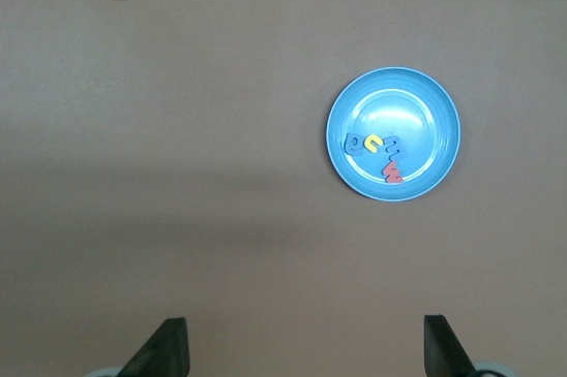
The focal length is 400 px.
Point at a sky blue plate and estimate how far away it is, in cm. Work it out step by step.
Pixel: (394, 120)
Edge pixels: (326, 134), (459, 134)
Span in the image = 459 − 326 = 133 px
Physical span ≈ 19.7 cm
Distance = focal length × physical span ÷ span in the image = 400 × 19.7 ÷ 133 = 59.2 cm
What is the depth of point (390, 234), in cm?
62.9
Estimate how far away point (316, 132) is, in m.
0.606
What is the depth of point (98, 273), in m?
0.624
